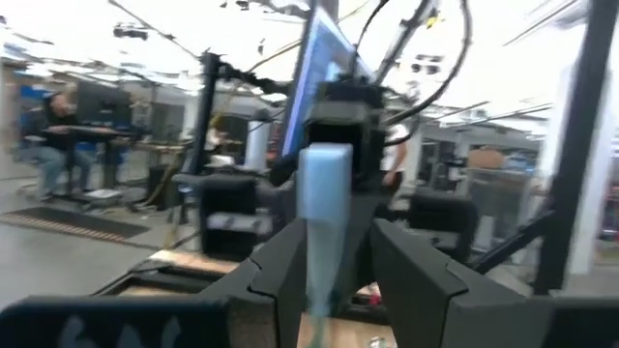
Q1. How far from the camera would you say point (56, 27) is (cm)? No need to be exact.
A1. 430 centimetres

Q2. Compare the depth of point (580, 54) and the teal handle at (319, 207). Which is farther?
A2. point (580, 54)

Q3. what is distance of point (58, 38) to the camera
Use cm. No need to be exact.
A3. 431 centimetres

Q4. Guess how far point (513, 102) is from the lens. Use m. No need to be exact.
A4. 4.12 metres

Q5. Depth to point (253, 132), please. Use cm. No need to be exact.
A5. 120 centimetres

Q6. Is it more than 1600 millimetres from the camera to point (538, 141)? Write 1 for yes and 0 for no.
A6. 1

